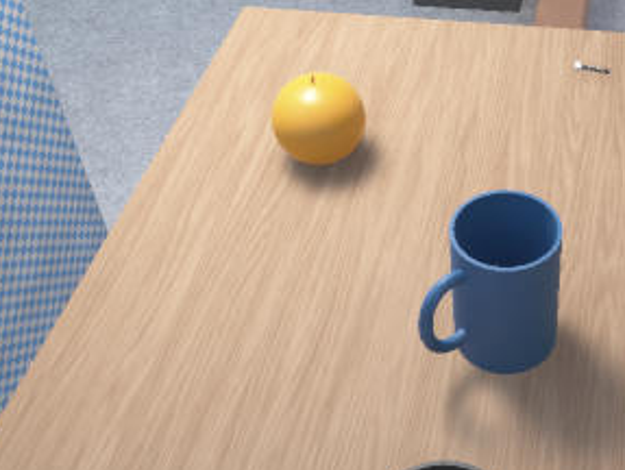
What depth does the camera see point (340, 135) at in centimeters? 85.2
What depth does the camera see point (478, 307) at in centimeters? 67.2
What depth does the camera see point (140, 133) at in centimeters? 218.0
